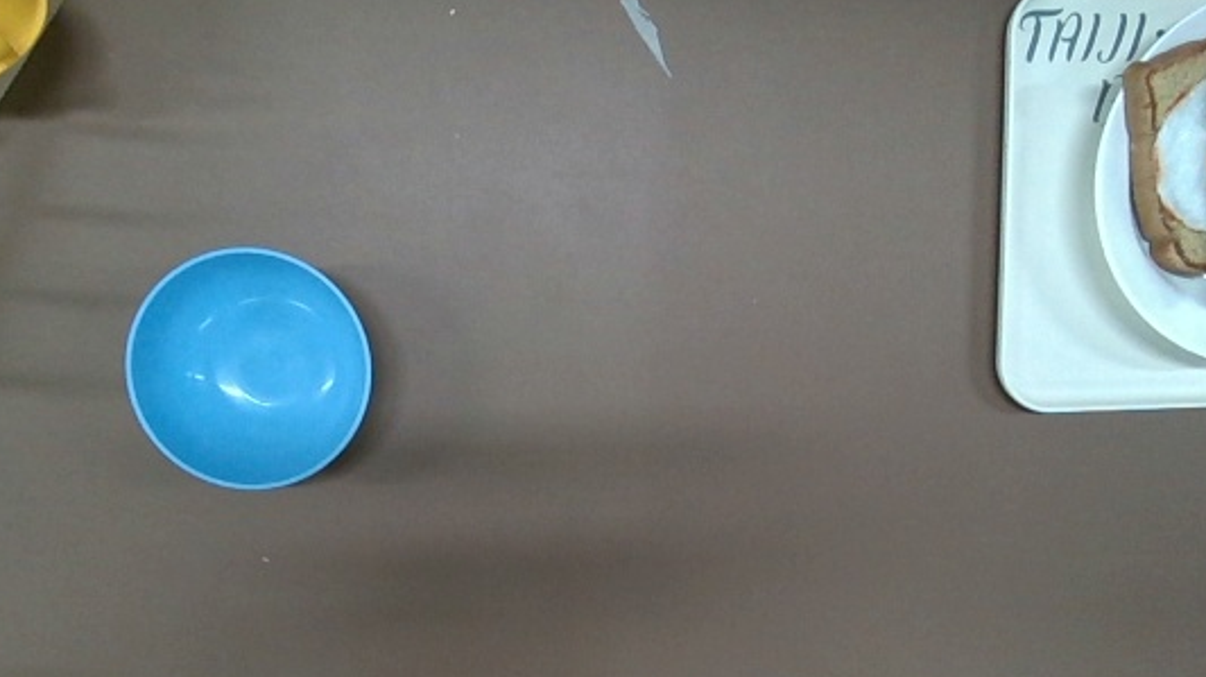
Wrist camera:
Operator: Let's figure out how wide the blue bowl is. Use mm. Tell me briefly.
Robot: Maybe 132 mm.
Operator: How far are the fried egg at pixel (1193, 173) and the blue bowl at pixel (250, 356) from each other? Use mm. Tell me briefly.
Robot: ~561 mm
